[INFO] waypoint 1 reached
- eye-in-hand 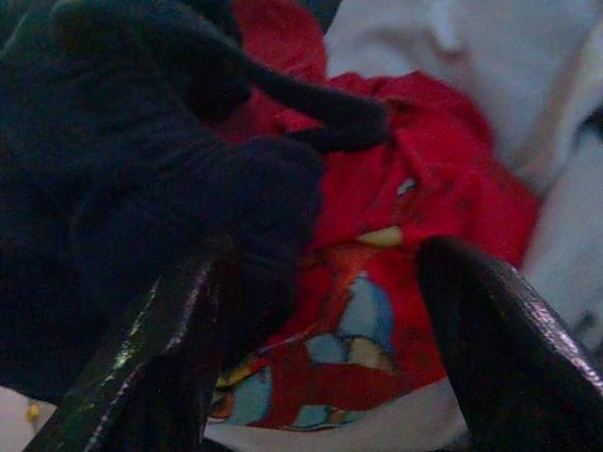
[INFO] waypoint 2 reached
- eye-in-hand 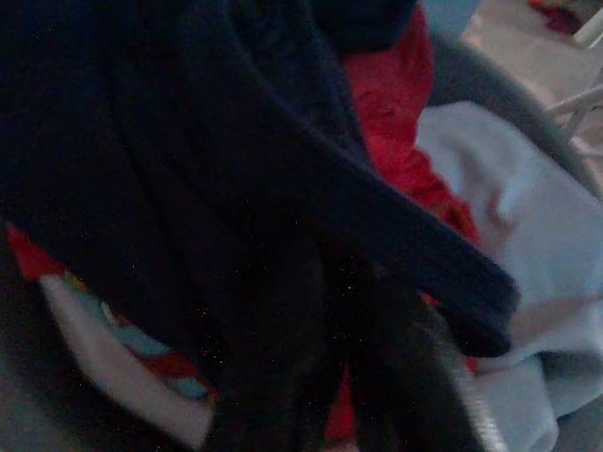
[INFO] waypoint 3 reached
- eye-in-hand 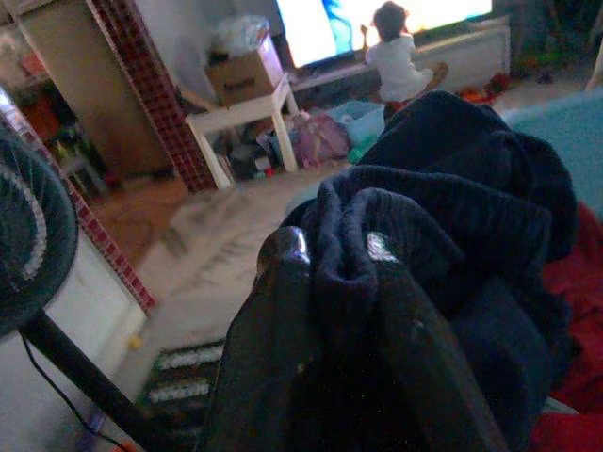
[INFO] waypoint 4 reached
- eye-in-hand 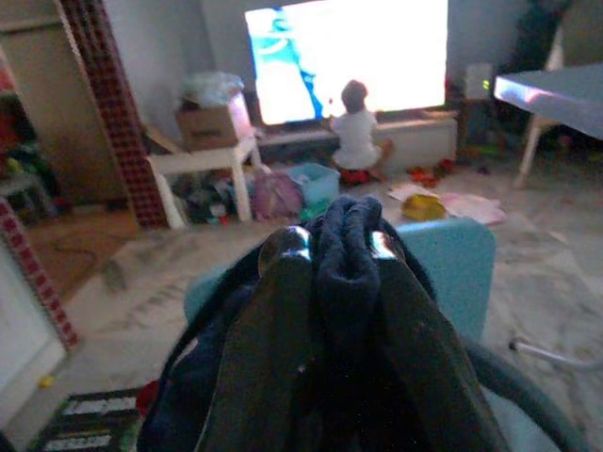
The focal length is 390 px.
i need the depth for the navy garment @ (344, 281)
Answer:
0.064 m
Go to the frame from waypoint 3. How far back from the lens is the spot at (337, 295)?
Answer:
0.064 m
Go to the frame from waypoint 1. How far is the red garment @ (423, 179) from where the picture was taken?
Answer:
0.117 m
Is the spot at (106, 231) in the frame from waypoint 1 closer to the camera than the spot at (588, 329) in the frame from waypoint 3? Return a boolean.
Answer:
True
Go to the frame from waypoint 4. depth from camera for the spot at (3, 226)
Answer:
1.098 m
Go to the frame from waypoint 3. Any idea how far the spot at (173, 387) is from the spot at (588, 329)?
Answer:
0.849 m
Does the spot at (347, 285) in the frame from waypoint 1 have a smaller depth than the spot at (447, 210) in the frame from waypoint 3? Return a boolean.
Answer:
True
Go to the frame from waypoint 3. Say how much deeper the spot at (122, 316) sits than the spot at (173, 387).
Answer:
0.387 m
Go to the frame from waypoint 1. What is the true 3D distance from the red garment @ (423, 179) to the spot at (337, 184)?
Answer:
0.027 m
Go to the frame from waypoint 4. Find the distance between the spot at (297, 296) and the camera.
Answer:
0.063 m
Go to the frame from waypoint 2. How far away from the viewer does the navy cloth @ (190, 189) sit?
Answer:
0.096 m
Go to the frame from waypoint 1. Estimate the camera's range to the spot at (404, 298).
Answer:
0.105 m
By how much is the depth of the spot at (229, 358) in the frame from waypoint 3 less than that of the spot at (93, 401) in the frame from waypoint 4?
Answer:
0.845 m
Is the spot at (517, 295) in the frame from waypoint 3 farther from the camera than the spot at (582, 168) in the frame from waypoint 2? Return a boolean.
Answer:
False
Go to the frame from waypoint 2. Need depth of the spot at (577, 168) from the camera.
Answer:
0.227 m
